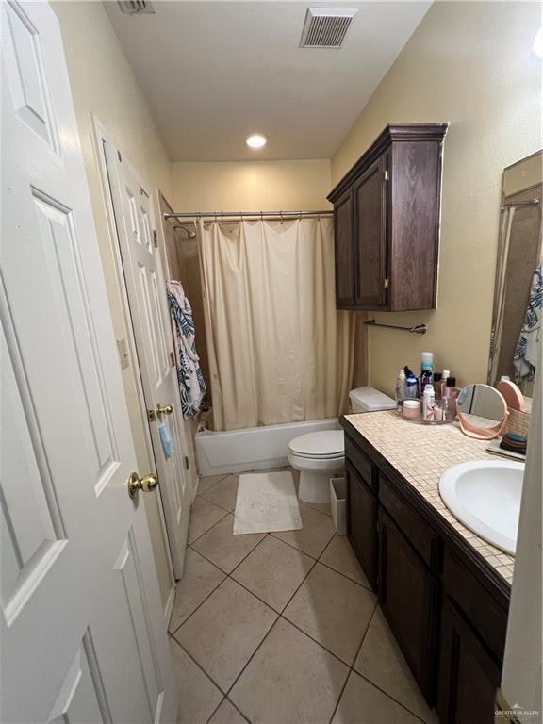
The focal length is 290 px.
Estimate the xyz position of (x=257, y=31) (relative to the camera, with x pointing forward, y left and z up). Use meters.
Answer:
(1.29, 0.06, 1.49)

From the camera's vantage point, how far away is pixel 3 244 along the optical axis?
385 millimetres

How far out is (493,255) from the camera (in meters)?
1.14

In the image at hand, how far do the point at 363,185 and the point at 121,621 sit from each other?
2026mm

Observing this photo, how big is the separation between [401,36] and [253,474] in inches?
111

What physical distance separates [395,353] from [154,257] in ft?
5.19

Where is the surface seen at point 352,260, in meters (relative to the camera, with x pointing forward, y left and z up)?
(1.85, -0.52, 0.65)

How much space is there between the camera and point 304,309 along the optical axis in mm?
2383

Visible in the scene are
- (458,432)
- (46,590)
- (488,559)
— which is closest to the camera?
(46,590)

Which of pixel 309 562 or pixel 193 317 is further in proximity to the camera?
pixel 193 317

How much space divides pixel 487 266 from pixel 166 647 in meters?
1.82

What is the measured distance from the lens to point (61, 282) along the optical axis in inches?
21.5

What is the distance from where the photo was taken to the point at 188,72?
1487 mm

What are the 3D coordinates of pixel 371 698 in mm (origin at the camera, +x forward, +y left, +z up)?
(1029, -361, -1209)

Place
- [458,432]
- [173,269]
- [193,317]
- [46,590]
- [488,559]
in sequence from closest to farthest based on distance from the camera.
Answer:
1. [46,590]
2. [488,559]
3. [458,432]
4. [173,269]
5. [193,317]

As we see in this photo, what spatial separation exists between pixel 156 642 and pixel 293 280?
7.13 feet

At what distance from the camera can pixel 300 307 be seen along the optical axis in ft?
7.80

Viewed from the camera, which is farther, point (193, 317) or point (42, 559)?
point (193, 317)

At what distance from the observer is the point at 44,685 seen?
1.29 ft

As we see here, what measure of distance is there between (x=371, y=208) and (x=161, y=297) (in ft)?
4.15

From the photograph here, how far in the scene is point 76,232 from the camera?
620 millimetres

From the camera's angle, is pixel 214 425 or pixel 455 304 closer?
pixel 455 304

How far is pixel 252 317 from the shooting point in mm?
2354
